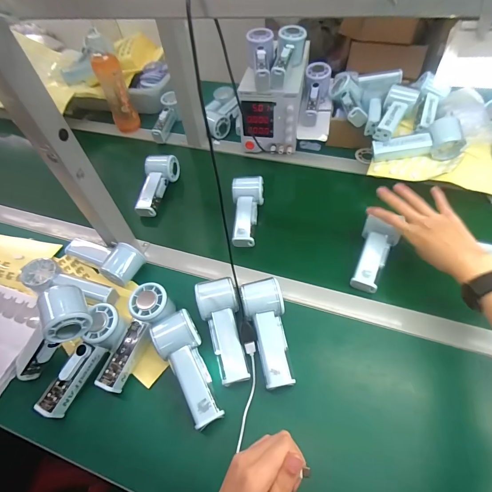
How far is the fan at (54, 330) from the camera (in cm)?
42.1
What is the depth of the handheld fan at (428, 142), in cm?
58.0
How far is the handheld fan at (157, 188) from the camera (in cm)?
64.9
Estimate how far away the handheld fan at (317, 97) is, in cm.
68.5
